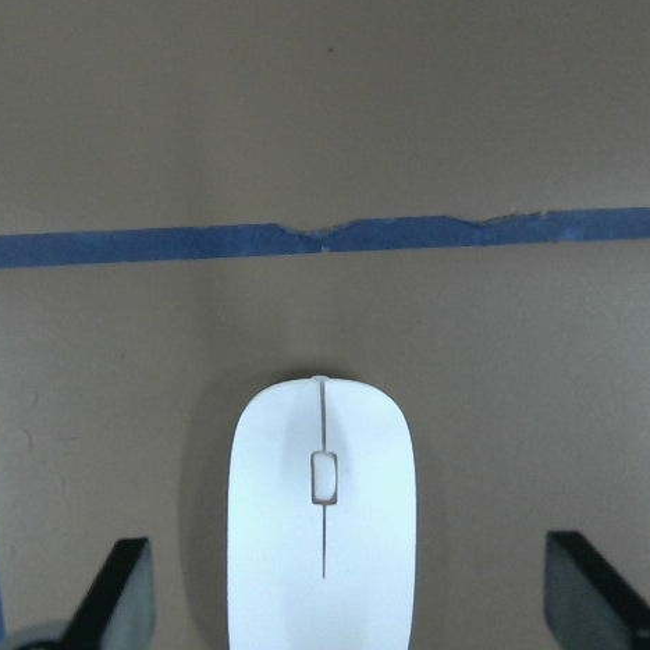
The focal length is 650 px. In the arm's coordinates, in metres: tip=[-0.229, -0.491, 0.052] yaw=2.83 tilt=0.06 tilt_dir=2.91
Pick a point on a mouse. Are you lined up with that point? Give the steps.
Mouse: at (323, 489)
Going straight down, the gripper lands at: (329, 496)
Offset right in the image: about -0.002 m
Offset up in the image: about 0.003 m
Image right, in the arm's axes = (cos(yaw), sin(yaw)) = (cos(2.83), sin(2.83)) = (-0.952, 0.307)
Image up, in the arm's axes = (-sin(yaw), cos(yaw)) = (-0.307, -0.952)
Move = offset right * image right + offset up * image up = -0.002 * (-0.952, 0.307) + 0.003 * (-0.307, -0.952) = (0.001, -0.003) m
Target = tip + move = (-0.229, -0.491) + (0.001, -0.003) = (-0.228, -0.494) m
Distance to move = sqrt(0.001^2 + (-0.003)^2) = 0.003 m
Lined up (within 0.02 m)? 0.003 < 0.02, so yes
